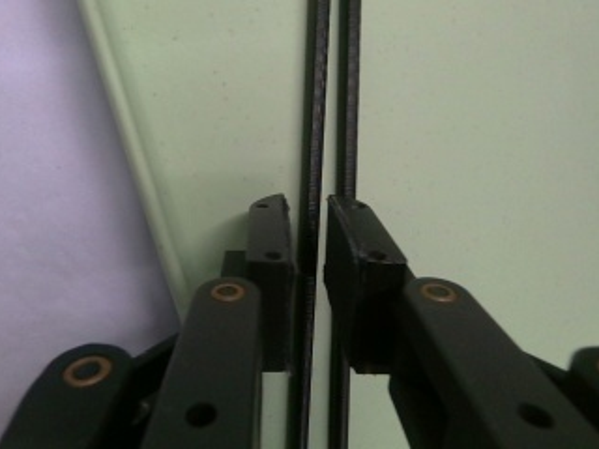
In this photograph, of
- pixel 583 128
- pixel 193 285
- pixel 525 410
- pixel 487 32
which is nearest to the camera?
pixel 525 410

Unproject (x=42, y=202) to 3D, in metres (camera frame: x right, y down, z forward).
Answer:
(-0.057, -0.005, 0.085)

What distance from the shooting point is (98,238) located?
9.1 centimetres

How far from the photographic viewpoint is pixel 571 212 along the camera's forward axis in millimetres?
186

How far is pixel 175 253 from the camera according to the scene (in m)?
0.095

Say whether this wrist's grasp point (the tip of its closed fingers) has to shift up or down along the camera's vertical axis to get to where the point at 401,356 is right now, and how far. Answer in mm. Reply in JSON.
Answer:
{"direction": "down", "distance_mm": 21}

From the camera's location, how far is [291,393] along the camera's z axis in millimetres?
101

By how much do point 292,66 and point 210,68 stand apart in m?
0.025

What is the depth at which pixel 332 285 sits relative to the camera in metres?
0.090

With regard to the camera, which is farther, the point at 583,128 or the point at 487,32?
the point at 583,128

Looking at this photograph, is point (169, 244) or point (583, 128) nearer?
point (169, 244)

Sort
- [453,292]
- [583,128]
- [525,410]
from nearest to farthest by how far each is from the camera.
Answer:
[525,410], [453,292], [583,128]

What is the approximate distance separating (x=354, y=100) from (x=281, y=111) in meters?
0.024

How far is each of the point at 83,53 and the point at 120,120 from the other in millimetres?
20

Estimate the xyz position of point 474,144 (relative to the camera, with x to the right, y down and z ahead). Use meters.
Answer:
(0.063, -0.029, 0.154)

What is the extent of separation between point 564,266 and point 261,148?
0.149 metres

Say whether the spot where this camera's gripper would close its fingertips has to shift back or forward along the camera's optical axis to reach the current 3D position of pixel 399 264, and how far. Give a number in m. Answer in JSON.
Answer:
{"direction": "back", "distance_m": 0.041}

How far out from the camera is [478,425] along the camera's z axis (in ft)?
0.160

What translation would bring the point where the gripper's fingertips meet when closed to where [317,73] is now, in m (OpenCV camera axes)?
(0.004, -0.045, 0.004)

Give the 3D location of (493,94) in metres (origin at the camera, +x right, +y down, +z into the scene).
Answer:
(0.073, -0.049, 0.160)

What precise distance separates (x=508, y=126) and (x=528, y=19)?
0.048 m

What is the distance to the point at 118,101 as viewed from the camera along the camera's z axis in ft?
0.285

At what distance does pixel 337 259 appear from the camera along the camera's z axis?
0.279ft

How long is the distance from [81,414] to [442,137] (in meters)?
0.134

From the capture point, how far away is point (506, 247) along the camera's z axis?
0.162 m

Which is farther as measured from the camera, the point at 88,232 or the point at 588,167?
the point at 588,167

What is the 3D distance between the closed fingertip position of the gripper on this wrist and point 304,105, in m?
0.035
